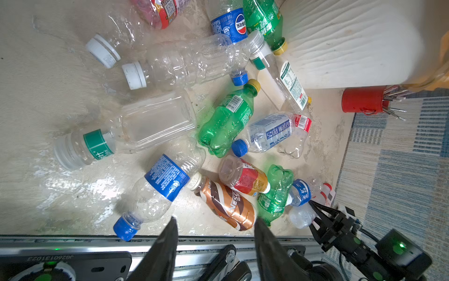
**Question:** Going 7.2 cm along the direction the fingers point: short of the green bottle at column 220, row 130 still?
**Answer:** Yep

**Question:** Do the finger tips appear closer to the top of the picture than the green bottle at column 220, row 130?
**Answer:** Nope

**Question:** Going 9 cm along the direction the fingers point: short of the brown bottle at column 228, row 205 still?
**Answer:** Yep

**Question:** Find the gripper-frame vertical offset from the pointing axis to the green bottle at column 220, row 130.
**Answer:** Down by 2.3 cm

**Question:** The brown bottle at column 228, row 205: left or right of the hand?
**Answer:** Right

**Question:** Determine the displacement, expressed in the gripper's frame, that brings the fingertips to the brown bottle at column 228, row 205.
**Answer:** Right by 2.6 cm / down by 14.8 cm / forward by 14.2 cm

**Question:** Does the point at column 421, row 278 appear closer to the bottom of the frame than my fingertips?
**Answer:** Yep

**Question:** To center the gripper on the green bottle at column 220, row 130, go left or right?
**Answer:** Right

